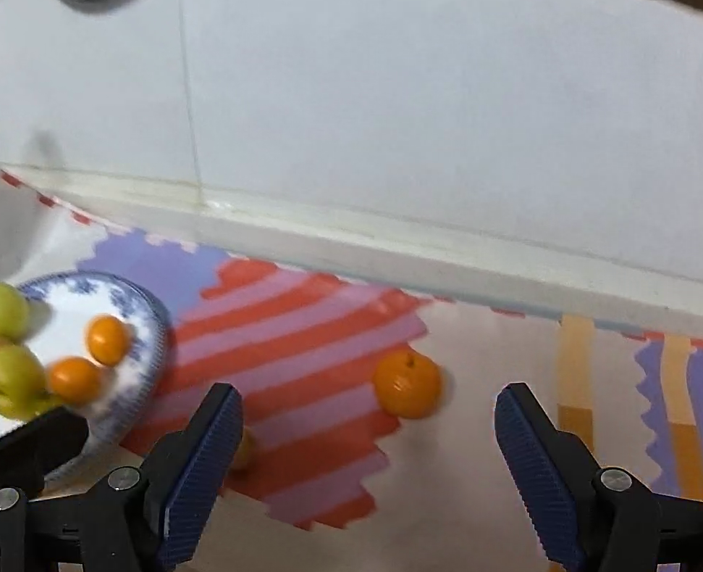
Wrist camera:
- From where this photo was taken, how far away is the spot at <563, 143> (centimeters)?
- Around 25 centimeters
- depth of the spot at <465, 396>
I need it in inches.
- Around 11 inches
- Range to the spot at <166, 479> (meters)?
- Around 0.08 meters
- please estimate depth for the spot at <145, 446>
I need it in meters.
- Around 0.23 meters
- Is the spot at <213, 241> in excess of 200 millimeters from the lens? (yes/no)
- Yes
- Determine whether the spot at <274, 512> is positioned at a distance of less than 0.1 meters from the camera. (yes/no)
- No
